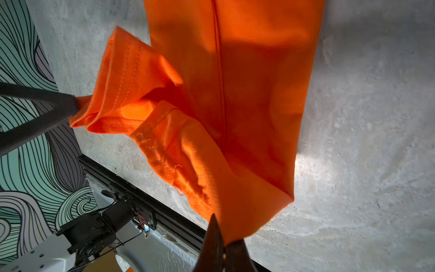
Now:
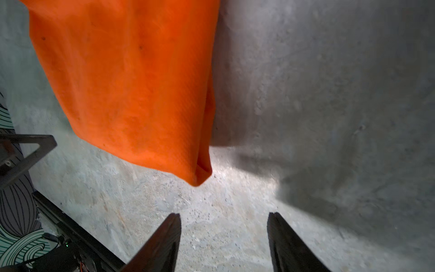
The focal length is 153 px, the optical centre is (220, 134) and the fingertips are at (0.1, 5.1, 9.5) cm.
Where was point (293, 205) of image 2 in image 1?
[347, 185]
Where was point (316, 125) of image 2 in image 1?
[380, 140]
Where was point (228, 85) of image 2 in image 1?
[316, 103]
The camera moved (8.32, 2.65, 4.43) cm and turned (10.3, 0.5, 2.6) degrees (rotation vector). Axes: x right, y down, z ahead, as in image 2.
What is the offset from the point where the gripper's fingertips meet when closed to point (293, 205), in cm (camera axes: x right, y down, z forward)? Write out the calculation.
Match in image 1: (347, 185)
Lens distortion: small
Corrected for the turn = (347, 185) rotated by (-10.3, -0.5, -2.6) degrees = (357, 211)
Parallax in x = 357 − 293 = 64 px
Pixels from centre = 357 − 220 = 137 px
Depth = (focal length × move right − pixels from centre × move ahead) ÷ parallax = (153 × 8.32 − 137 × 4.43) ÷ 64 = (1272.96 − 606.91) ÷ 64 = 666.05 ÷ 64 = 10.4 cm
Right of the camera ≈ 5.0 cm
Down from the camera ≈ 4.5 cm
Offset = (right, down, depth) − fingertips = (5.0, 4.5, 10.4) − (0.1, 5.1, 9.5) = (4.9, -0.6, 0.9) cm
Is that point where the fingertips would close? maybe
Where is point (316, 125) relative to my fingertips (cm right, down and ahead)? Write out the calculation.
Match in image 1: (380, 140)
Lens distortion: small
Corrected for the turn = (380, 140) rotated by (-10.3, -0.5, -2.6) degrees = (381, 160)
Parallax in x = 381 − 316 = 65 px
Pixels from centre = 381 − 220 = 161 px
Depth = (focal length × move right − pixels from centre × move ahead) ÷ parallax = (153 × 8.32 − 161 × 4.43) ÷ 65 = (1272.96 − 713.23) ÷ 65 = 559.73 ÷ 65 = 8.6 cm
Right of the camera = (x − centre x) × depth ÷ focal length = (316 − 220) × 8.6 ÷ 153 = 5.4 cm
Down from the camera = (y − centre y) × depth ÷ focal length = (125 − 134) × 8.6 ÷ 153 = -0.5 cm
Offset = (right, down, depth) − fingertips = (5.4, -0.5, 8.6) − (0.1, 5.1, 9.5) = (5.3, -5.6, -0.9) cm
Is that point where the fingertips would close? no
